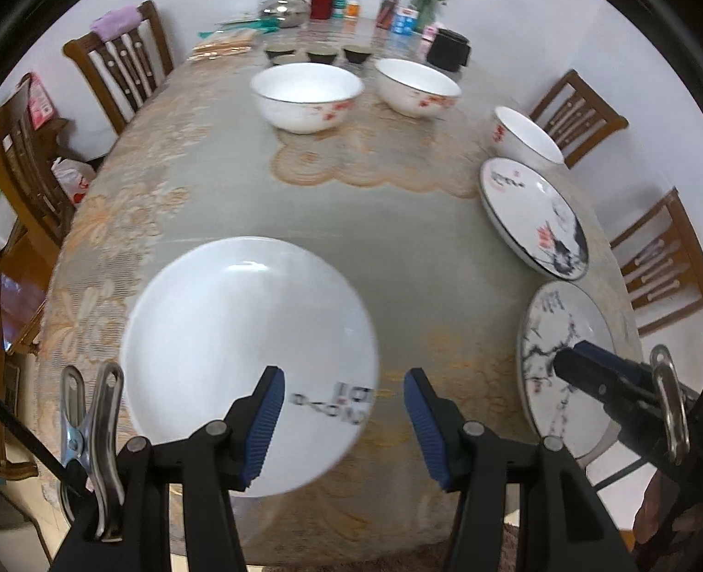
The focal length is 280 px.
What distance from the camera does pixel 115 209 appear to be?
220 millimetres

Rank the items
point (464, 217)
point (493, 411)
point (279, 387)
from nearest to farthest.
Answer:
point (279, 387)
point (493, 411)
point (464, 217)

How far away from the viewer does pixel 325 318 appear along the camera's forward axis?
192 mm

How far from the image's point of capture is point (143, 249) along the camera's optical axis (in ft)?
0.682

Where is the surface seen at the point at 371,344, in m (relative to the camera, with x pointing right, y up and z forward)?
(0.013, -0.037, 0.176)

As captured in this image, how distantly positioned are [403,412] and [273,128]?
0.336 meters

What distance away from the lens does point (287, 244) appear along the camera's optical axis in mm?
194

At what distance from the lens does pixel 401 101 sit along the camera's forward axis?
0.314m

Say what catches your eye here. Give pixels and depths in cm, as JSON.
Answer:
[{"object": "plain white plate", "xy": [225, 345], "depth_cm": 18.0}]

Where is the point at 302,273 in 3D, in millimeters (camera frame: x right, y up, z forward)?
(-34, 9, 194)

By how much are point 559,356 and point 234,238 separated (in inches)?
8.98

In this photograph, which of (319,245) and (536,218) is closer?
(319,245)

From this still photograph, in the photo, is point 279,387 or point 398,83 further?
point 398,83

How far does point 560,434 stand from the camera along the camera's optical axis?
0.611 ft

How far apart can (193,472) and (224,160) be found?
30.0cm

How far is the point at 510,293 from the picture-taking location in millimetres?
253

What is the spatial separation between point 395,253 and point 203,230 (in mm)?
174

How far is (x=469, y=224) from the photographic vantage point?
28.1cm
